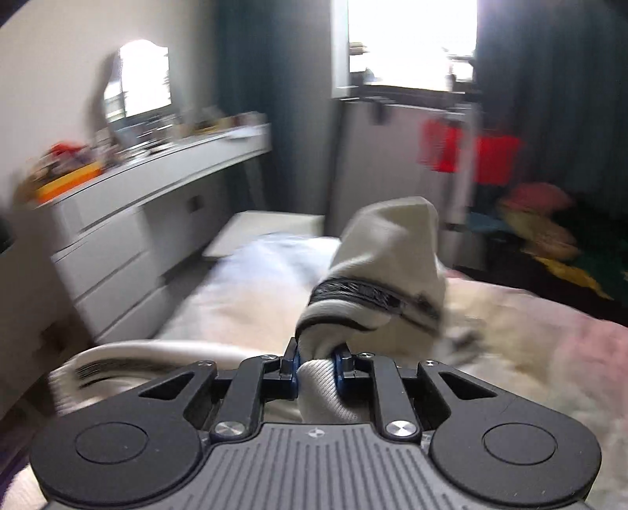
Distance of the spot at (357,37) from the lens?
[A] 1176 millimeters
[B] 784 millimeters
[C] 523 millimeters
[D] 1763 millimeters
[A]
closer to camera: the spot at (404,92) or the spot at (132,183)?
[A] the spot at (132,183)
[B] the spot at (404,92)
[A]
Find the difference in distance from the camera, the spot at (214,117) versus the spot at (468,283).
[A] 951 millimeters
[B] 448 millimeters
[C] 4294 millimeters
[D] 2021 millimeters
[A]
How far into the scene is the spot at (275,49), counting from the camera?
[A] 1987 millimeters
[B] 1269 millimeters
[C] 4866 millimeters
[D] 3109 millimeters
[B]
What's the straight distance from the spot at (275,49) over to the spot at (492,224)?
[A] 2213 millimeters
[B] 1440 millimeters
[B]
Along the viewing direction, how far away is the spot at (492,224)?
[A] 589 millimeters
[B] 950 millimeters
[B]
